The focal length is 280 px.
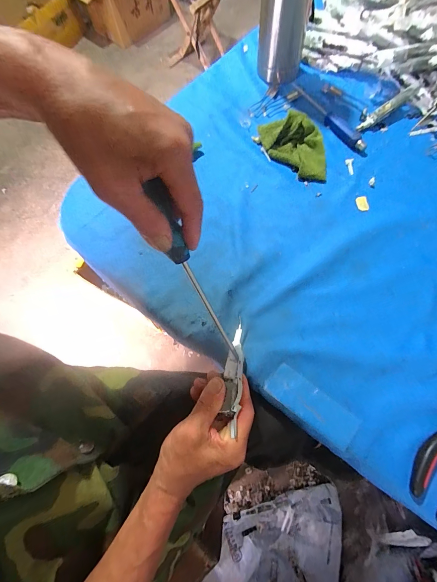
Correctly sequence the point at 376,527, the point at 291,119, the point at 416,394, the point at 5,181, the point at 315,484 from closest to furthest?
the point at 416,394 < the point at 291,119 < the point at 376,527 < the point at 315,484 < the point at 5,181

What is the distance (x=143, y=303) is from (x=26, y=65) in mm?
269

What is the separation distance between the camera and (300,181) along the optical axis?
0.456 m

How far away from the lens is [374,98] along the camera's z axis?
52.1 centimetres

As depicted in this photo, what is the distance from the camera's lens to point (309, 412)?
0.316 metres

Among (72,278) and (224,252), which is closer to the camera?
(224,252)

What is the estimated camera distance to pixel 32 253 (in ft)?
3.890

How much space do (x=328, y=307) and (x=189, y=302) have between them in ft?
0.613

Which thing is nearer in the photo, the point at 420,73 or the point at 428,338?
the point at 428,338

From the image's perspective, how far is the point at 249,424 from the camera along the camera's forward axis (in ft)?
0.975

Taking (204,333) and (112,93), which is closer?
(112,93)

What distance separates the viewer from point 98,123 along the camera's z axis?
0.181 m

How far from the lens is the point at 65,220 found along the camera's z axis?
1.458ft

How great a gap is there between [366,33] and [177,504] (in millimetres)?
762

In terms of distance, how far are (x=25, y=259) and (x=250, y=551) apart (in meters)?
1.282

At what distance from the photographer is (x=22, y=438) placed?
0.889 feet

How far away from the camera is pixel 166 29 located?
66.54 inches

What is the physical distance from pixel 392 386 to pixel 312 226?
0.803 ft

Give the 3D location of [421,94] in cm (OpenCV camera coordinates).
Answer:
(35.1, -33.6, 49.4)

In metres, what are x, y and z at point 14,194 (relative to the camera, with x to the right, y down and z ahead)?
(-0.875, -0.407, 1.284)

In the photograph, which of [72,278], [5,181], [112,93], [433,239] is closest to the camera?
[112,93]

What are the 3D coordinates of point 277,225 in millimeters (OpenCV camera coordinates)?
(90, -96, 426)

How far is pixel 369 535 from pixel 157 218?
934 mm
